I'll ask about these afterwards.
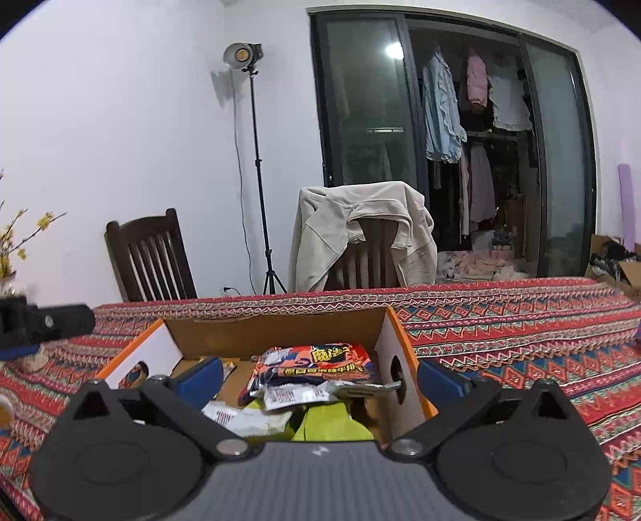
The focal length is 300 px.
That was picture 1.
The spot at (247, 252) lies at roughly 187 centimeters from the camera.
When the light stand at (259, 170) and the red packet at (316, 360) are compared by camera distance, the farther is the light stand.
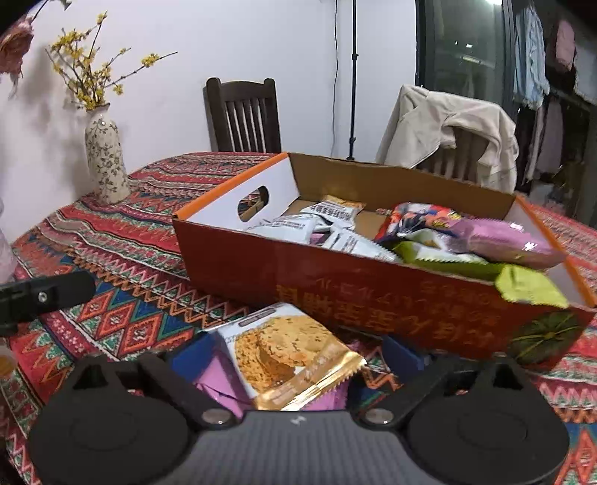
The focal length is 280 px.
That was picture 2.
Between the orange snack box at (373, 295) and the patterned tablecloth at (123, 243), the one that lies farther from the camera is the patterned tablecloth.
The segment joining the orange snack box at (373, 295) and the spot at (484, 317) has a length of 7 centimeters.
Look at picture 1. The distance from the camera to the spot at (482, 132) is 250 centimeters.
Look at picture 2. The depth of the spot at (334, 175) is 36 centimeters.
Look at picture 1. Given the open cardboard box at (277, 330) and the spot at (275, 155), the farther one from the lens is the spot at (275, 155).
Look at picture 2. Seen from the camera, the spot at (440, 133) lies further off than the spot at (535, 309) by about 76 centimeters.
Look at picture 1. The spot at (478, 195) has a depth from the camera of 285 centimeters.
